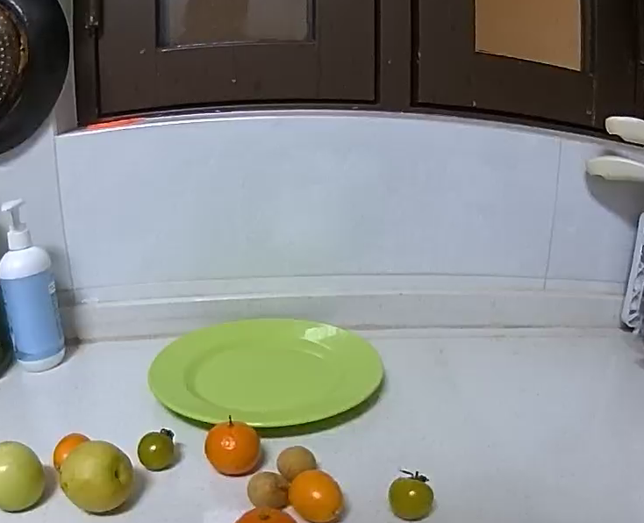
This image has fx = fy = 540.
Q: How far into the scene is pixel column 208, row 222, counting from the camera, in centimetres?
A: About 60.5 centimetres.
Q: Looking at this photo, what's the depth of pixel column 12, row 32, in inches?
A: About 18.6 inches.
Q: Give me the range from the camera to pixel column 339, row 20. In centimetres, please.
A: About 62.5 centimetres.
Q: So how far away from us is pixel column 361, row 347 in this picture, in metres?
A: About 0.542 metres.
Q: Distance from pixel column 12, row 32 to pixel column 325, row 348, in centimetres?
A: About 48.4 centimetres.
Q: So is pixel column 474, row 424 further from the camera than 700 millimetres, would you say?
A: No.
